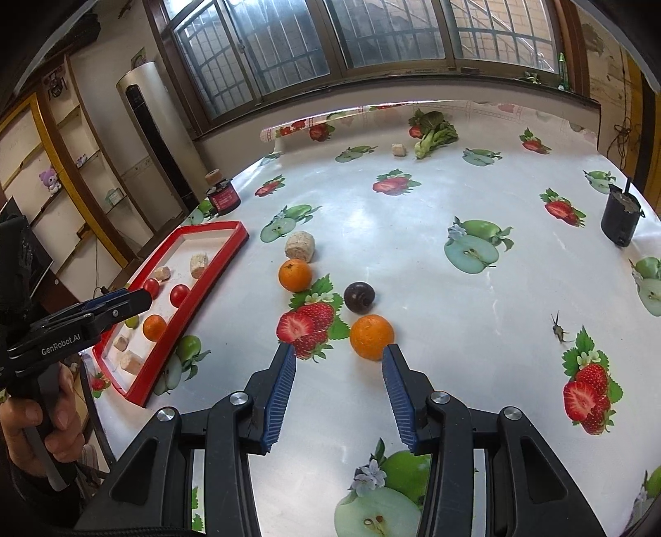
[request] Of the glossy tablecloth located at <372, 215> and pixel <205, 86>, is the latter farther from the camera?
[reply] Yep.
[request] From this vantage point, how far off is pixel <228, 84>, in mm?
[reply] 1435 mm.
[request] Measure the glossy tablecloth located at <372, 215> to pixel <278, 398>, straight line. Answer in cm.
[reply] 27.9 cm.
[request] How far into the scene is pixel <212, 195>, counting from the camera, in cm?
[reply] 43.9 cm.
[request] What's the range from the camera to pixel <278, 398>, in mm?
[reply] 86 mm.
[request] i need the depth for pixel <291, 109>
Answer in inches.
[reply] 49.9 in.
